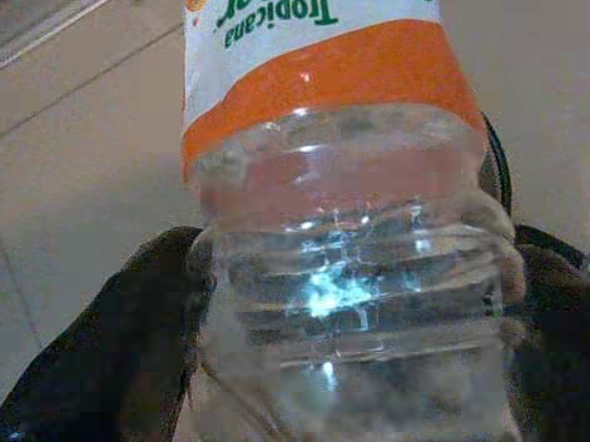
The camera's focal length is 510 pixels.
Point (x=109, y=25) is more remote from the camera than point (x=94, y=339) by 69.2 centimetres.
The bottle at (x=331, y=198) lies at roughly 7.6 centimetres from the camera.
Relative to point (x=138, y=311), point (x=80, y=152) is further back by 68.5 centimetres.
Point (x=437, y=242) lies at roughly 7.5 centimetres from the camera.
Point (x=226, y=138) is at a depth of 8.2 centimetres.
